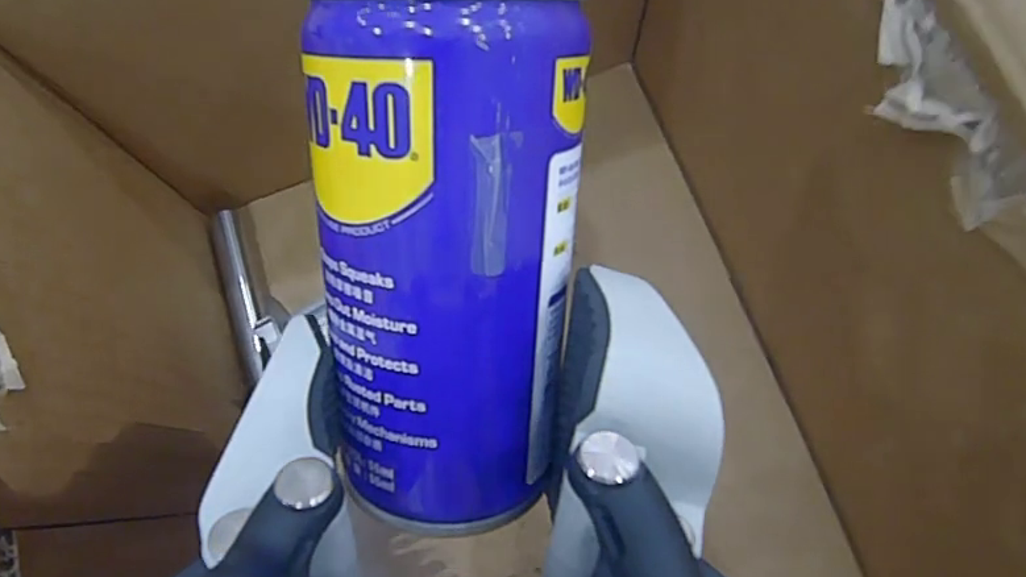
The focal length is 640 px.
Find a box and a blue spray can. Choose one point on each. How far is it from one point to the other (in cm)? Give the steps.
Box: at (959, 92), depth ~ 12.8 cm
Blue spray can: at (444, 49), depth ~ 7.9 cm
Offset in the image plane ~ 10.6 cm
Depth offset = 12.8 - 7.9 = 4.9 cm
Distance = sqrt(offset in the image plane**2 + depth offset**2) = sqrt(10.6**2 + 4.9**2) = 11.7 cm
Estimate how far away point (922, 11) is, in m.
0.130
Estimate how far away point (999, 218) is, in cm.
12.6
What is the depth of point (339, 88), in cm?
8.5
